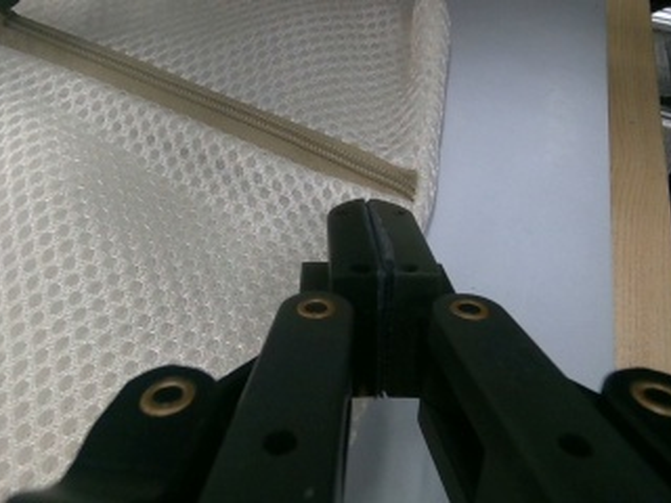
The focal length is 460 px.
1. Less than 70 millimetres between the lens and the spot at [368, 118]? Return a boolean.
False
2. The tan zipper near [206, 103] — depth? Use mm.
121
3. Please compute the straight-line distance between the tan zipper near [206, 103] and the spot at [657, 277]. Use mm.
143
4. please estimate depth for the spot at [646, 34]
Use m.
0.193
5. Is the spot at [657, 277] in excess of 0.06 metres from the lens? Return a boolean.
True
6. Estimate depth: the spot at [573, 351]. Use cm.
10.8
